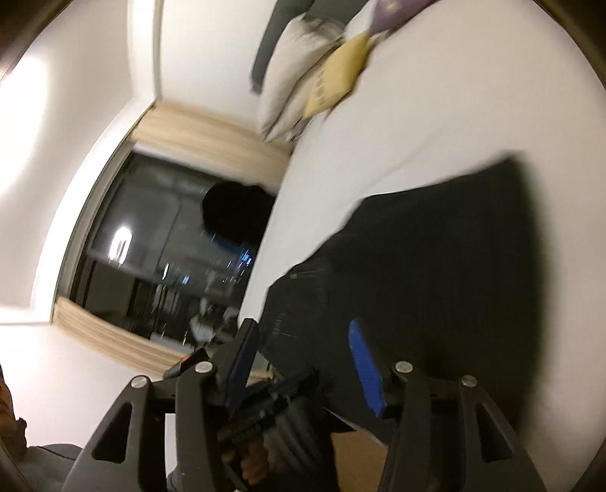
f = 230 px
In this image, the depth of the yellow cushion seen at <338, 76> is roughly 0.70 metres.
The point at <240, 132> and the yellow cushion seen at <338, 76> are 2.27 metres apart.
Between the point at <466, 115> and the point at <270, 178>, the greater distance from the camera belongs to the point at <270, 178>.
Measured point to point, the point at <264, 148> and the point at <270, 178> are 0.43 metres apart.
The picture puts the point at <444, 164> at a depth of 0.21 metres.
